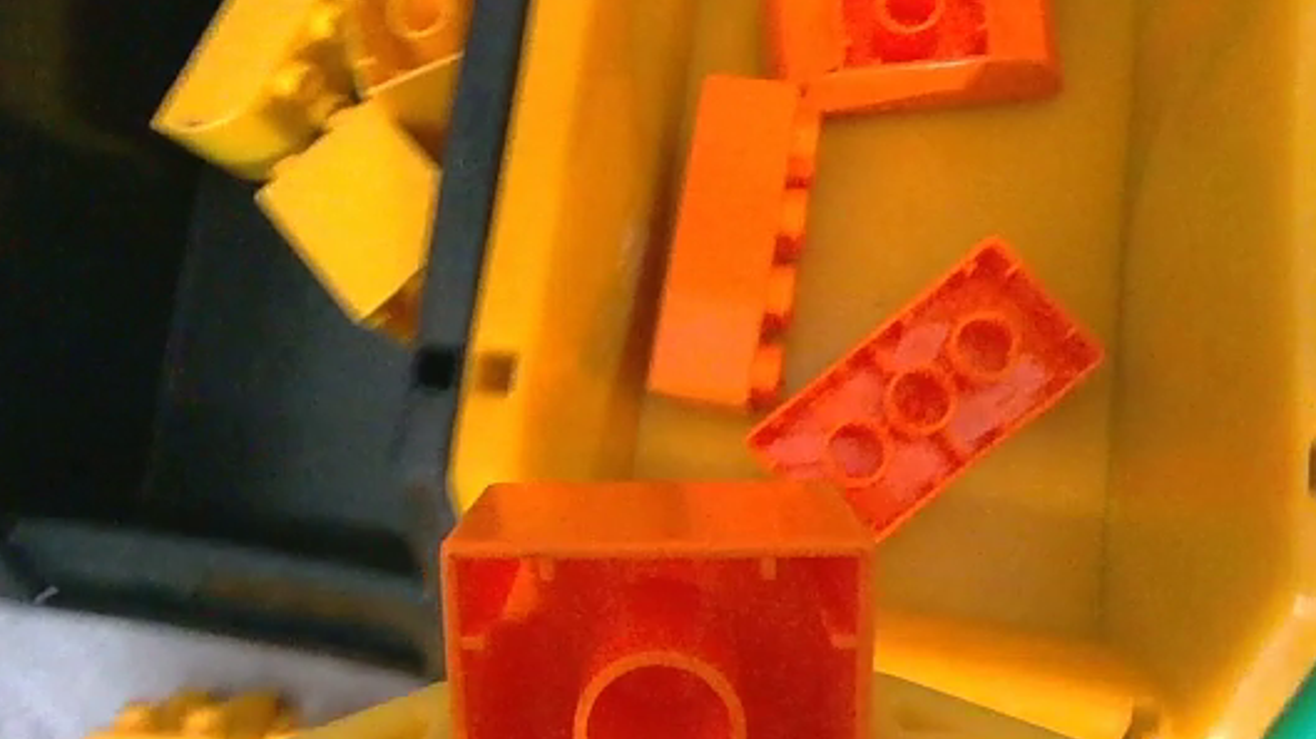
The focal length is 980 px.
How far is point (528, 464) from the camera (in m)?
0.145
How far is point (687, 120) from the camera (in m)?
0.224
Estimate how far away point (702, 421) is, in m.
0.213
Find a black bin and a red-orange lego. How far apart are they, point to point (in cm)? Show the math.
Black bin: pixel (113, 389), depth ≈ 22.5 cm
Red-orange lego: pixel (660, 643), depth ≈ 6.6 cm
Offset in the image plane ≈ 12.6 cm
Depth offset = 22.5 − 6.6 = 15.9 cm
Distance = √(offset in the image plane² + depth offset²) = √(12.6² + 15.9²) = 20.3 cm
